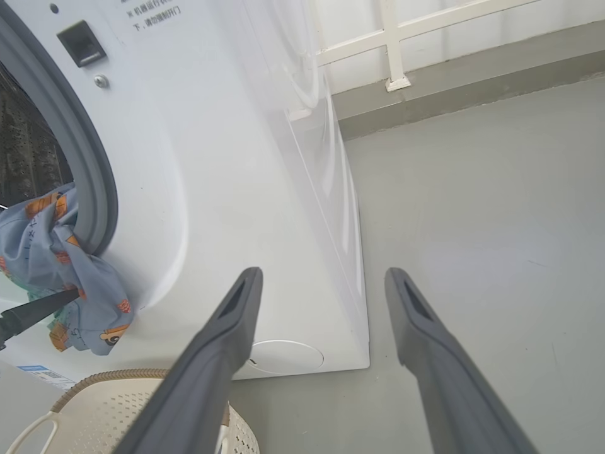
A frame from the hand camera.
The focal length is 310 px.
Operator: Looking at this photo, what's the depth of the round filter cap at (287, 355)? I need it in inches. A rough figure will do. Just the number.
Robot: 15
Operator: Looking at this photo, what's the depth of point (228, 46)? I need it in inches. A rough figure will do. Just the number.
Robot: 6
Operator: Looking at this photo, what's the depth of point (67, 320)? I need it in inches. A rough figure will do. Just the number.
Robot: 13
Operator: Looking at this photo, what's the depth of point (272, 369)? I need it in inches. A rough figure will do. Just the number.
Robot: 17
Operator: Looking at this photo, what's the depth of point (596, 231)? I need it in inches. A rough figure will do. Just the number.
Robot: 18
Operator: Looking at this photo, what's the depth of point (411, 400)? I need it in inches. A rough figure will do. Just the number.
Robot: 15
